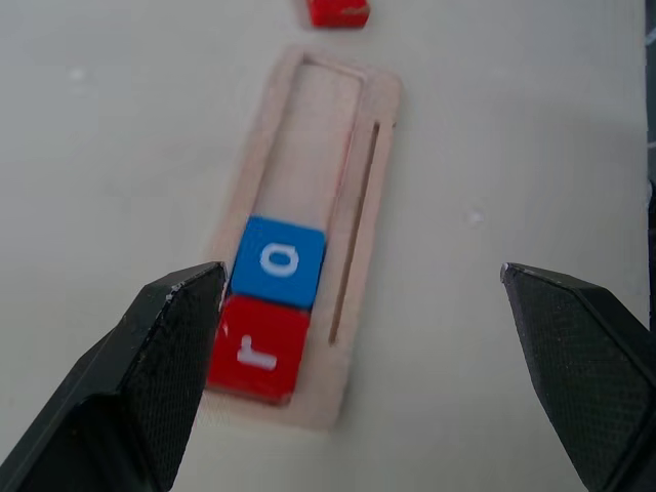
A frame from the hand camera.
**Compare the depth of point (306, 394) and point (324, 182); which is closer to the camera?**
Point (306, 394).

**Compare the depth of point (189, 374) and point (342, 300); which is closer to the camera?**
Point (189, 374).

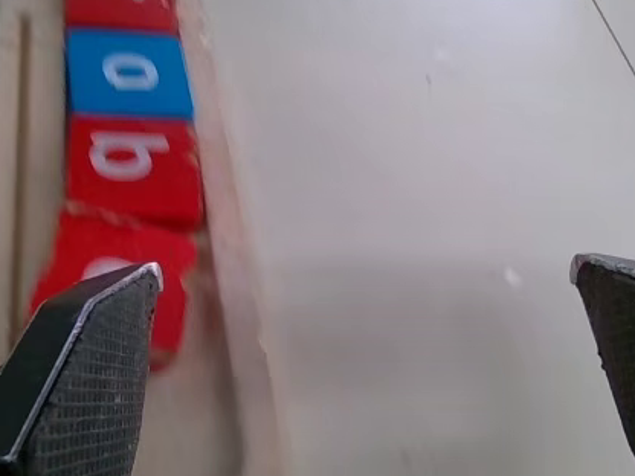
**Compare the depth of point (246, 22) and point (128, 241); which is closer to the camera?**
Point (128, 241).

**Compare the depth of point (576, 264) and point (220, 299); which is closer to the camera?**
Point (576, 264).

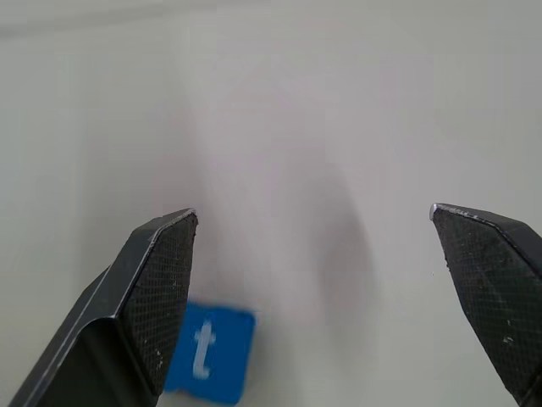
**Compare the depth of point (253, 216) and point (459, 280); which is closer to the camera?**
Point (459, 280).

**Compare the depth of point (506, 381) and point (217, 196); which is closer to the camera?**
Point (506, 381).

